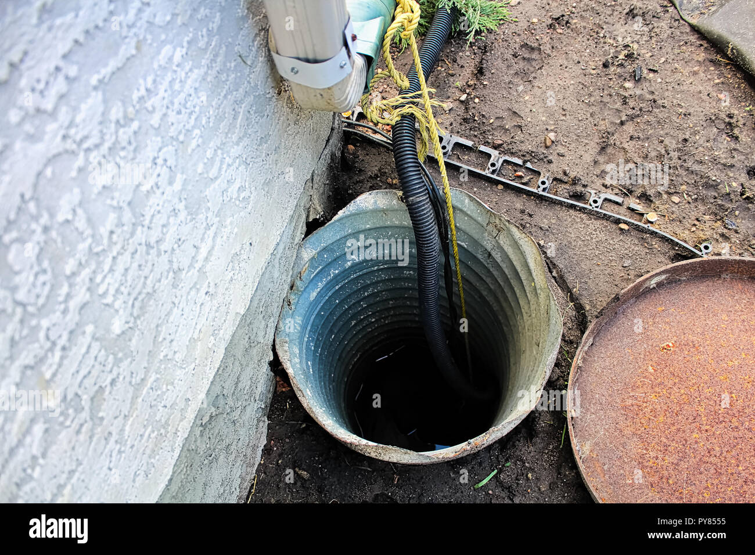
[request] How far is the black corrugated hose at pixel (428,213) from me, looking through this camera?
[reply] 106.5cm
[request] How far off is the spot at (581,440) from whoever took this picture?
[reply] 108.8cm
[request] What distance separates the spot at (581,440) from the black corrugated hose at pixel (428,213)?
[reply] 48.0cm
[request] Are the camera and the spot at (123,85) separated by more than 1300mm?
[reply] no
